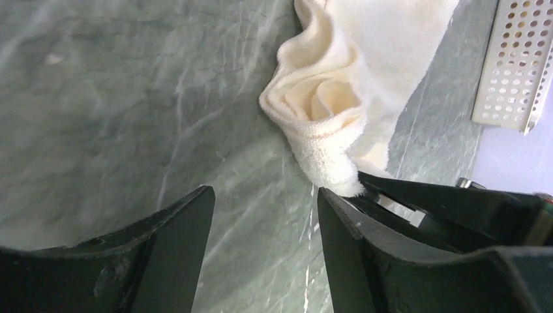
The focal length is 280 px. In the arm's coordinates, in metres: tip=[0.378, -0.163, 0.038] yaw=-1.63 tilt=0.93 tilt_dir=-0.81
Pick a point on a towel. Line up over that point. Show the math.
Towel: at (354, 63)
Spot straight below the gripper: (229, 176)
Offset right in the image ≈ 0.081 m
Offset up in the image ≈ 0.069 m
Image right, in the arm's axes = (cos(yaw), sin(yaw)) = (cos(-1.63), sin(-1.63)) = (-0.059, -0.998)
Image up, in the arm's axes = (-sin(yaw), cos(yaw)) = (0.998, -0.059)
Move = offset right · image right + offset up · image up = 0.081 · (-0.059, -0.998) + 0.069 · (0.998, -0.059) = (0.064, -0.085) m
Goal = tip + move = (0.378, -0.163) + (0.064, -0.085) = (0.442, -0.248) m
Distance to move = √(0.064² + (-0.085)²) = 0.106 m
Lined up to begin with (within 0.02 m)? 0.106 ≥ 0.02, so no
